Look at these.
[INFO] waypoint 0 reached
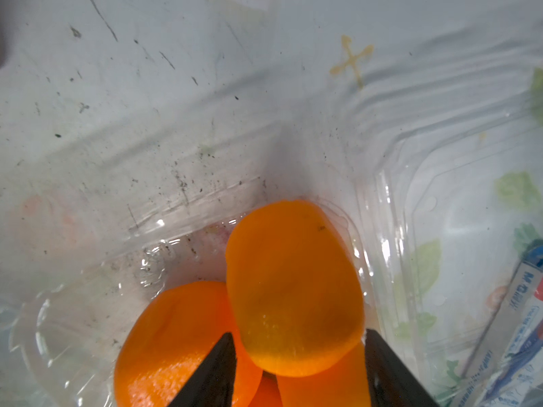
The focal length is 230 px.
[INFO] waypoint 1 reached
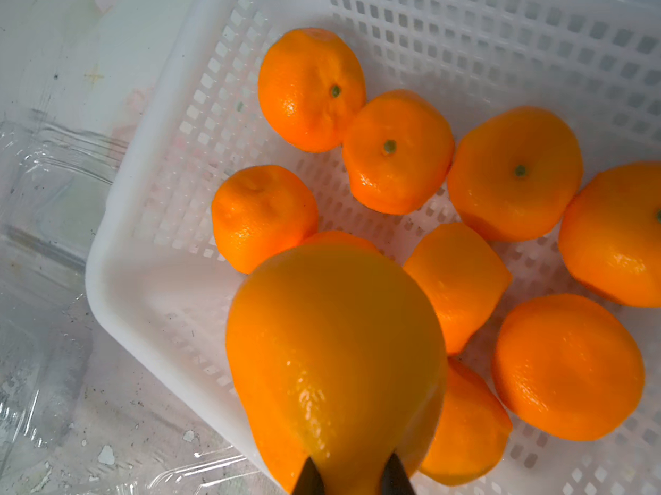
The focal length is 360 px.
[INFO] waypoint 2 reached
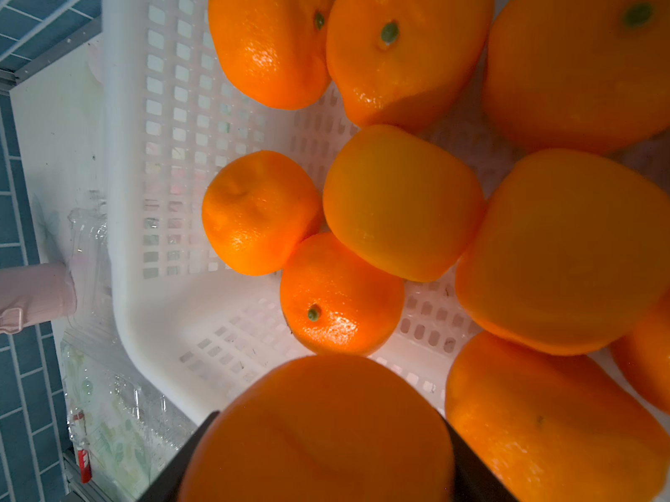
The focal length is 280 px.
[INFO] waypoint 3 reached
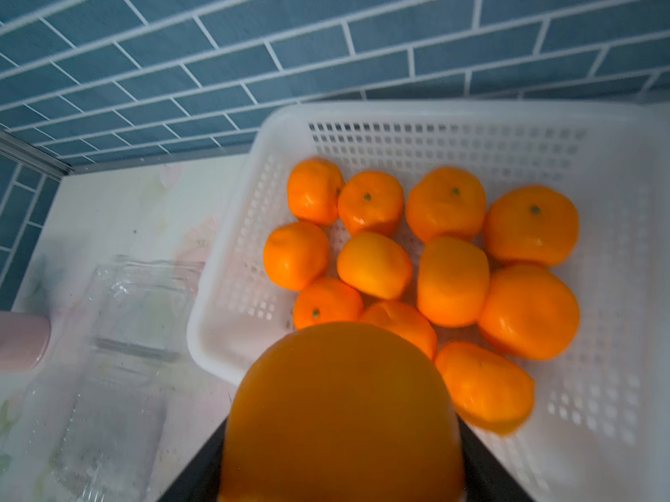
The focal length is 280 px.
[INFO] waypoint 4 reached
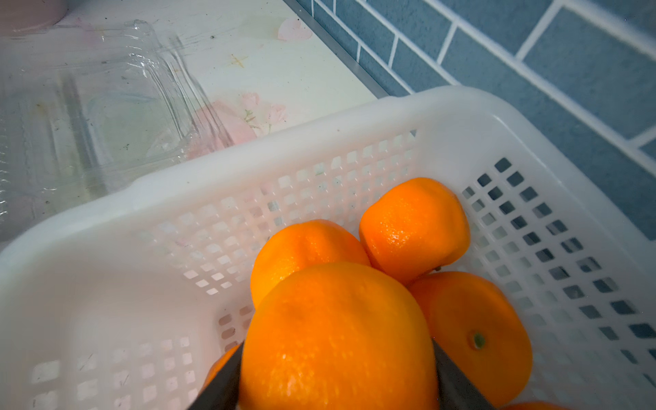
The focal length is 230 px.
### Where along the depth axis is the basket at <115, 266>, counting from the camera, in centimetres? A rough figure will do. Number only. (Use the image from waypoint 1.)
24

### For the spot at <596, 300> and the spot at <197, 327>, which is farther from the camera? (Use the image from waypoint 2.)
spot at <197, 327>

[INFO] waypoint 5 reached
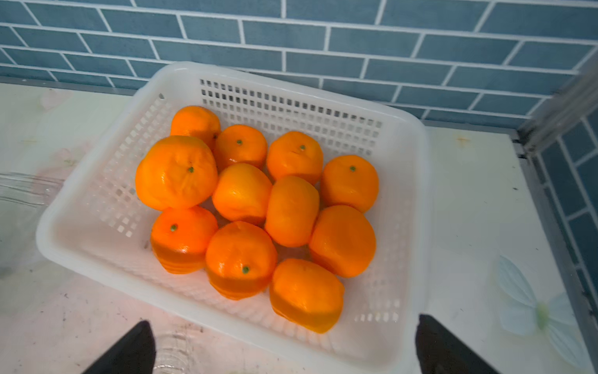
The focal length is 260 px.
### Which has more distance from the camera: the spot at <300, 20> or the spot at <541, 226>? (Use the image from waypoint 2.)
spot at <300, 20>

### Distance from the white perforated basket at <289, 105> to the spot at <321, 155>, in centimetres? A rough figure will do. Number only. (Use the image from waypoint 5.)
8

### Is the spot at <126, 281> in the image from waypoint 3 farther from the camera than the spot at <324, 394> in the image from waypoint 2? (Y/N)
Y

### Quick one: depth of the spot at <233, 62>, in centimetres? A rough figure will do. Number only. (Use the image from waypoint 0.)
13

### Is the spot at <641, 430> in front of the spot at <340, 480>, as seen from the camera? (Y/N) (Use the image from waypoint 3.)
N

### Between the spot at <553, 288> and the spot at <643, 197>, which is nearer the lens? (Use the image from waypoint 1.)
spot at <643, 197>

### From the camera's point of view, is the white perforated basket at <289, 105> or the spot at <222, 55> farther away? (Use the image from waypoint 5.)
spot at <222, 55>

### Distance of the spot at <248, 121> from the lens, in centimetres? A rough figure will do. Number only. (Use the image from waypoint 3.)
46

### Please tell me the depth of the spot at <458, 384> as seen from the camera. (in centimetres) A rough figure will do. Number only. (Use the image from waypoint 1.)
19

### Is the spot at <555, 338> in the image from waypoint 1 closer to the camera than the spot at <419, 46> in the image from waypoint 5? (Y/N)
Y

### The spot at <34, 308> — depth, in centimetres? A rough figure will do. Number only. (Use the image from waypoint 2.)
40

